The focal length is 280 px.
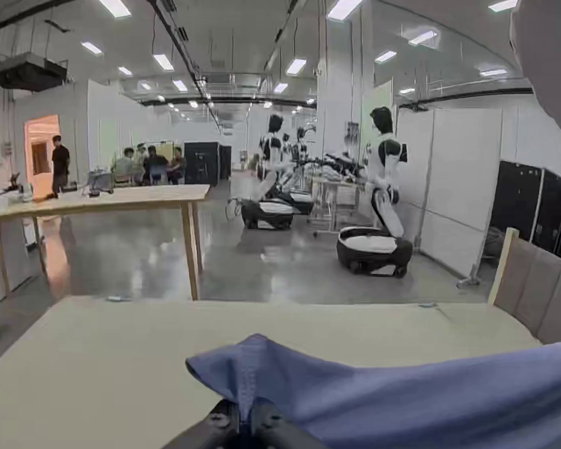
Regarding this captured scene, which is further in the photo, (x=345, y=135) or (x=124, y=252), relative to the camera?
(x=345, y=135)

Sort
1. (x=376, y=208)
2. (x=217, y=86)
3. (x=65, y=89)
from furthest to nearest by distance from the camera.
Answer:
1. (x=217, y=86)
2. (x=65, y=89)
3. (x=376, y=208)

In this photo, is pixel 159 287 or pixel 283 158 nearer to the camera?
pixel 159 287

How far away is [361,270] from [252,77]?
23.440 feet

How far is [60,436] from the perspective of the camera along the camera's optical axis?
0.352 meters

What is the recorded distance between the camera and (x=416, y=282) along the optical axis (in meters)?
2.547

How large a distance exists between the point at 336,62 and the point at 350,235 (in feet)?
14.491

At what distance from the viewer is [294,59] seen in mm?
6274

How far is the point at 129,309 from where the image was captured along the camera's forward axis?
0.902 metres

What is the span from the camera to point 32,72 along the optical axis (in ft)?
12.921

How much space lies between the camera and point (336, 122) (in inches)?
225.02

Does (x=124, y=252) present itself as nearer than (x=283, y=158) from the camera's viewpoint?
Yes

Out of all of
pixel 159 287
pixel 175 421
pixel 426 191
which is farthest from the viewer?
pixel 426 191

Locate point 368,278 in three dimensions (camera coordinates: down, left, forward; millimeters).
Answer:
(478, -822, 2541)

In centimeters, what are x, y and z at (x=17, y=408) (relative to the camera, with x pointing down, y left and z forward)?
(41.9, 63.5, 37.6)

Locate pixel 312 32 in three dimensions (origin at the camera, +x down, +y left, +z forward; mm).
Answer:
(-4670, -893, 5997)

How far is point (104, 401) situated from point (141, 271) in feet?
6.828

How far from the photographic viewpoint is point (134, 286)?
80.95 inches

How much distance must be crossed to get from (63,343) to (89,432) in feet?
1.304

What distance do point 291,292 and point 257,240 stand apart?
1417 millimetres

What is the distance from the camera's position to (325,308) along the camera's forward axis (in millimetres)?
1048

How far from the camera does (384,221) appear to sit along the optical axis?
2.653 metres

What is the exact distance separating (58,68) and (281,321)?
7.485 m
